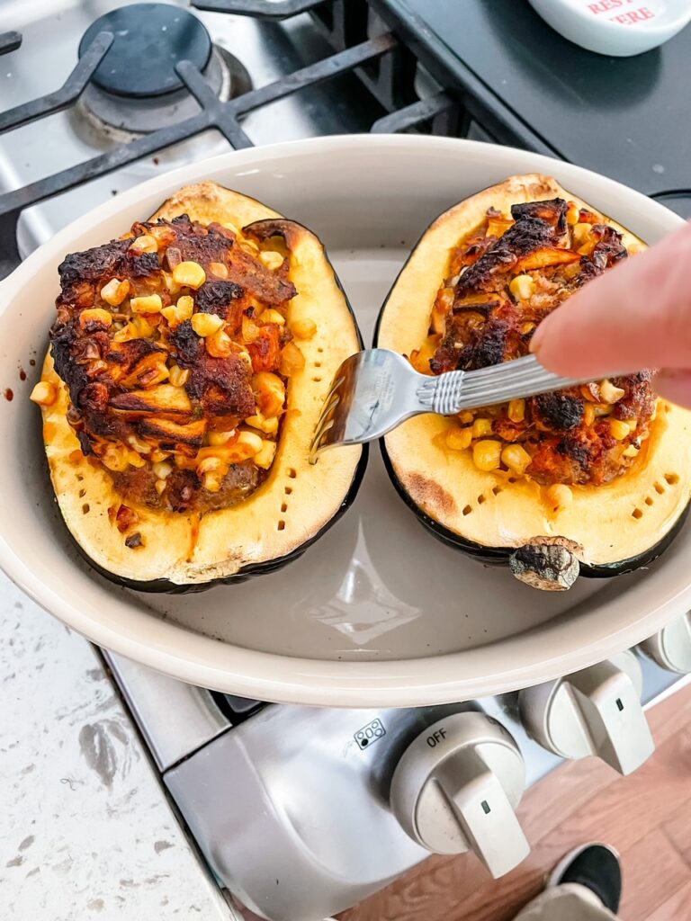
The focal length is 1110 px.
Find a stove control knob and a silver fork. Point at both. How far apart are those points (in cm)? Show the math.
Stove control knob: pixel (462, 791), depth ~ 38.6 cm
Silver fork: pixel (416, 392), depth ~ 38.1 cm
Difference across the image ~ 13.9 cm
Depth difference = 38.6 - 38.1 = 0.5 cm
Total distance = sqrt(difference across the image**2 + depth difference**2) = sqrt(13.9**2 + 0.5**2) = 13.9 cm
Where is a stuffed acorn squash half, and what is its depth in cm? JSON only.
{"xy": [195, 395], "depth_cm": 37.4}
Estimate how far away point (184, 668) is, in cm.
36.8
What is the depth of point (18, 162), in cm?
51.1
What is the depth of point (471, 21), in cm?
51.8
